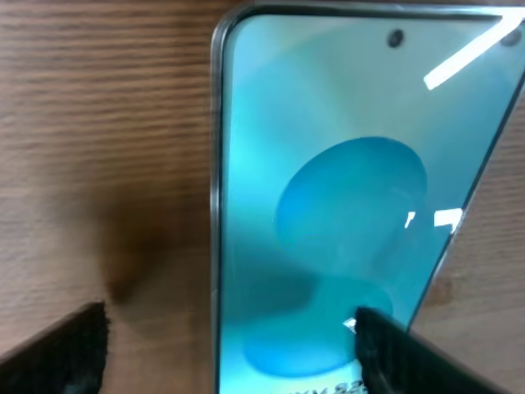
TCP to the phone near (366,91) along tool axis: 0.3 inches
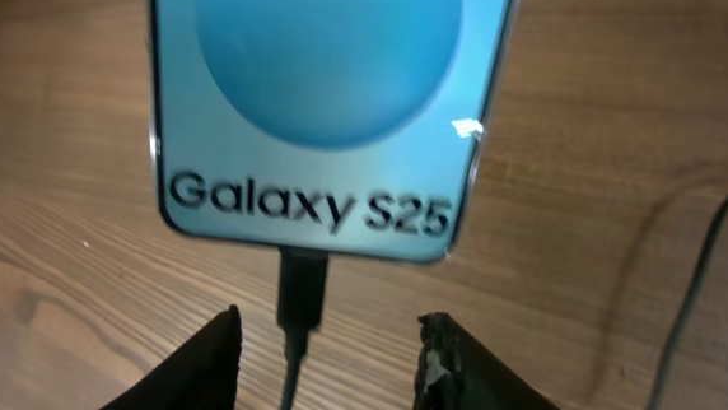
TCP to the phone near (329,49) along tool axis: 0.6 inches
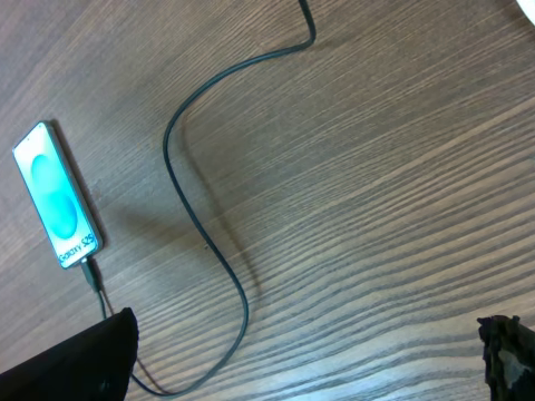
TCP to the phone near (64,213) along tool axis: 10.1 inches
